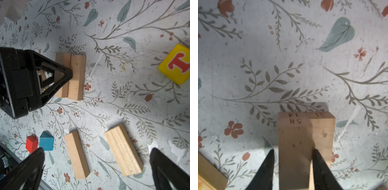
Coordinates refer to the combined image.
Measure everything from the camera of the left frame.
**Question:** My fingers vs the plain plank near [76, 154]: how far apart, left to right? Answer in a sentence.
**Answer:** For the fingers to line up with the plain plank near [76, 154], the hand should shift 3.5 centimeters left.

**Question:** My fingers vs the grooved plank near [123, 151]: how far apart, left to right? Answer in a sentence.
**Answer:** For the fingers to line up with the grooved plank near [123, 151], the hand should shift 3.7 centimeters right.

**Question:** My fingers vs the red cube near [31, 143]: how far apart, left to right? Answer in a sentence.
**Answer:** For the fingers to line up with the red cube near [31, 143], the hand should shift 16.4 centimeters left.

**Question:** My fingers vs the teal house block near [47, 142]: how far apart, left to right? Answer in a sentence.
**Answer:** For the fingers to line up with the teal house block near [47, 142], the hand should shift 11.3 centimeters left.

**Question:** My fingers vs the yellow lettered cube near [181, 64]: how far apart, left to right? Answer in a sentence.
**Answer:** For the fingers to line up with the yellow lettered cube near [181, 64], the hand should shift 8.7 centimeters right.

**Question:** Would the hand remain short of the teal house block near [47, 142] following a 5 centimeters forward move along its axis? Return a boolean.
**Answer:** true

